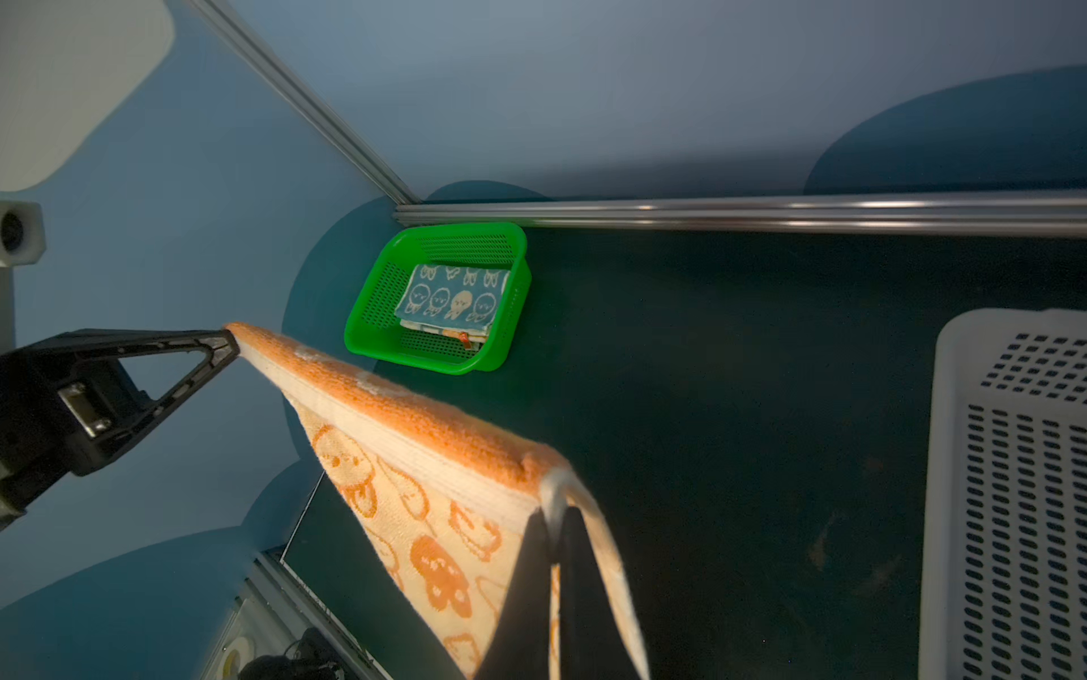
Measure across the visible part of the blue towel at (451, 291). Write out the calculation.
Actual size ≈ 13.3 cm
Endpoints: (447, 330), (455, 266)
Size in pixels = √((455 − 447)² + (330 − 266)²) = 64 px
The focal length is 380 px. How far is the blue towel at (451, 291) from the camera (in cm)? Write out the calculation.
Distance = focal length × actual size ÷ size in pixels = 380 × 13.3 ÷ 64 = 79.0 cm
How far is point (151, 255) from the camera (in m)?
0.57
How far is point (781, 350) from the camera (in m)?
0.48
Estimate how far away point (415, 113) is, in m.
0.62
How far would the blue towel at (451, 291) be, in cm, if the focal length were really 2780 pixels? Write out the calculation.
Distance = focal length × actual size ÷ size in pixels = 2780 × 13.3 ÷ 64 = 577.7 cm
